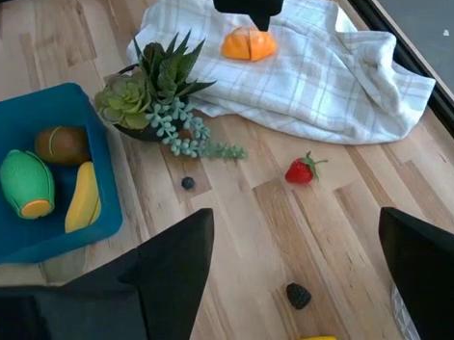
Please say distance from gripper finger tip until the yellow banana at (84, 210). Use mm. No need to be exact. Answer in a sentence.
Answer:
It's 325 mm.
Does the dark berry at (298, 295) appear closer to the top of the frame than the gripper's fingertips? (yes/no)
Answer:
No.
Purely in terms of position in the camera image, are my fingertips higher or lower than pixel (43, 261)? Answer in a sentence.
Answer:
In the camera image, the fingertips appear higher than pixel (43, 261).
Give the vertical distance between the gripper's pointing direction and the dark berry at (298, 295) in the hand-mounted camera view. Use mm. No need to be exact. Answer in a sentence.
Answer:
Nudge it 186 mm down.
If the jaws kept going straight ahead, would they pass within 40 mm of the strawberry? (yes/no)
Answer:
no
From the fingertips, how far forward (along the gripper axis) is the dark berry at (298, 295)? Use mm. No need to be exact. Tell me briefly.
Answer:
About 166 mm.
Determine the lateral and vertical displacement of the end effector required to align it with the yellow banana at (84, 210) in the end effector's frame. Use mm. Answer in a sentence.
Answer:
Go 221 mm left and 110 mm down.
